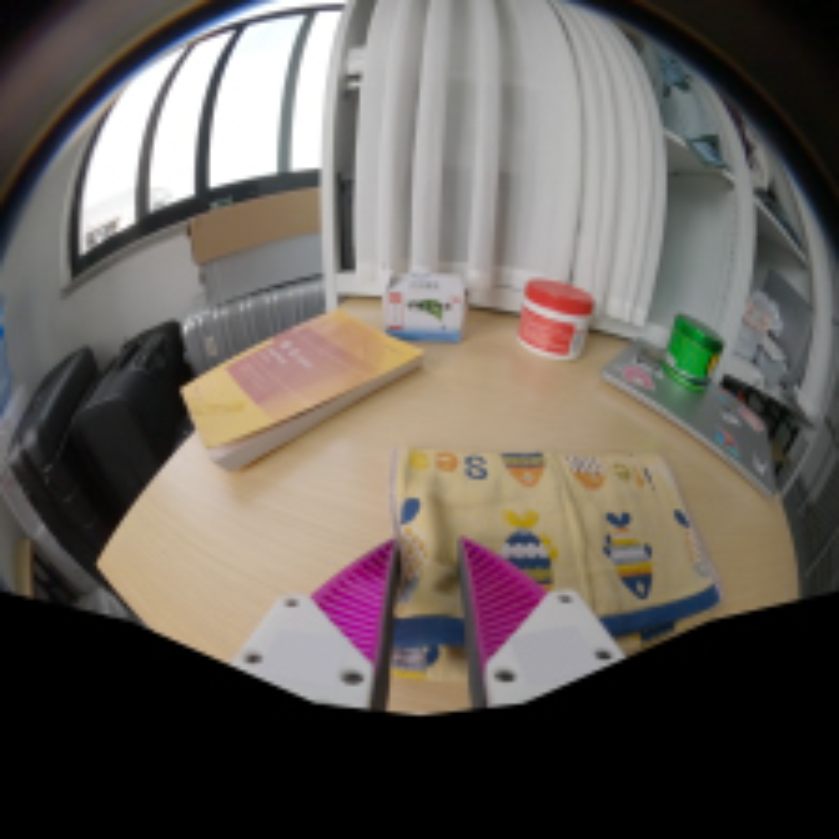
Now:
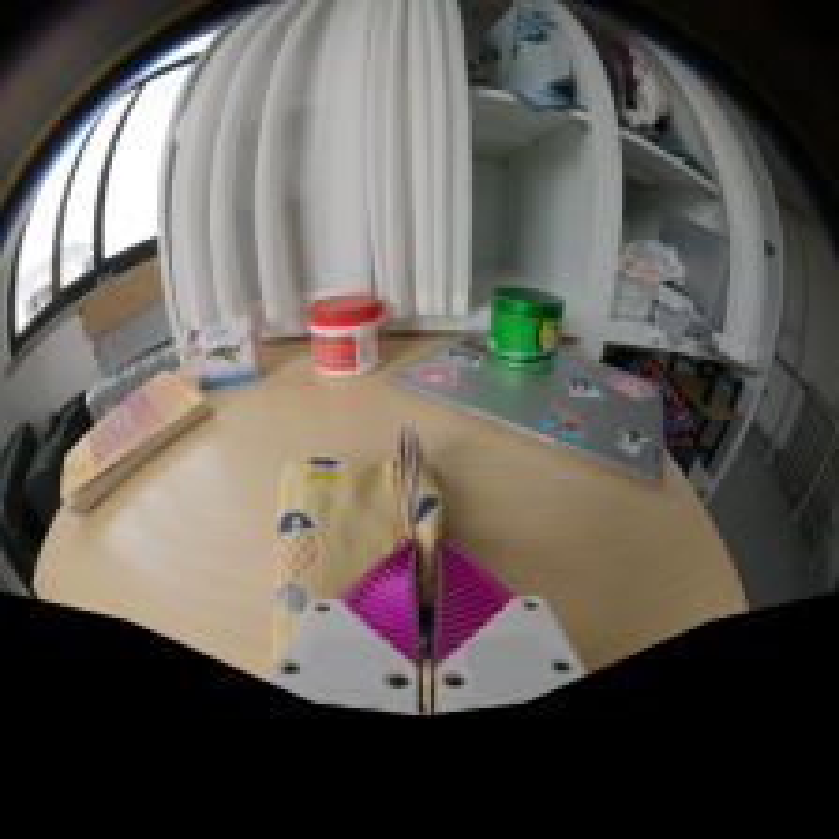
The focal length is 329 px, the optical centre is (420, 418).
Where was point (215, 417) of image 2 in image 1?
[424, 374]
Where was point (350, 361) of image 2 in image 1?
[563, 347]
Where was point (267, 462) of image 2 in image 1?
[524, 434]
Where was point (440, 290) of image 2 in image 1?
[630, 299]
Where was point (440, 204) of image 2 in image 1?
[643, 225]
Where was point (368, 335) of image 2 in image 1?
[584, 327]
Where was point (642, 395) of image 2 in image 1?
[758, 428]
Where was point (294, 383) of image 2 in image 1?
[504, 356]
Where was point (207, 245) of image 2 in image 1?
[407, 190]
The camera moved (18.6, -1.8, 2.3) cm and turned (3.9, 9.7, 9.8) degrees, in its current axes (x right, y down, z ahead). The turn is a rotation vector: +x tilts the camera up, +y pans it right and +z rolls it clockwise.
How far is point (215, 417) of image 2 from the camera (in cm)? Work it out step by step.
Match in image 1: (424, 374)
Lens distortion: too large to triangulate
Depth ≈ 33.5 cm
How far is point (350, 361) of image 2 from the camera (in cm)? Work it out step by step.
Match in image 1: (563, 347)
Lens distortion: too large to triangulate
Depth ≈ 39.3 cm
